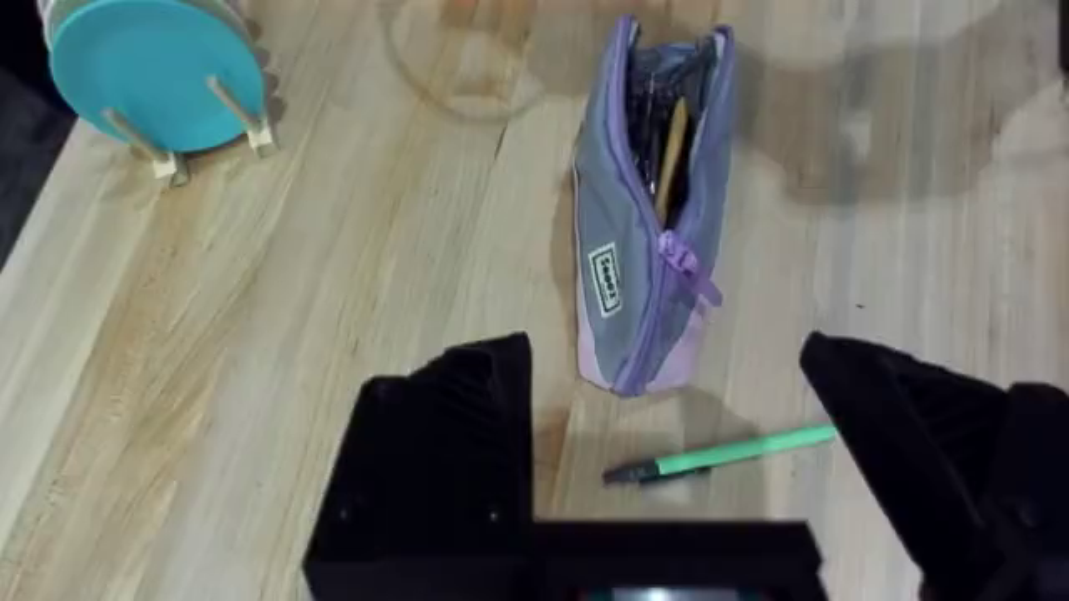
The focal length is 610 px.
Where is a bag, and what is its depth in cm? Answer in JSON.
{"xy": [647, 292], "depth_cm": 31.6}
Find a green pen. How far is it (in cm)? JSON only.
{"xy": [647, 469], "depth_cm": 36.3}
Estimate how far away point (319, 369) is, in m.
0.40
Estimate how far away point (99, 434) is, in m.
0.39
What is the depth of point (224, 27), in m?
0.37
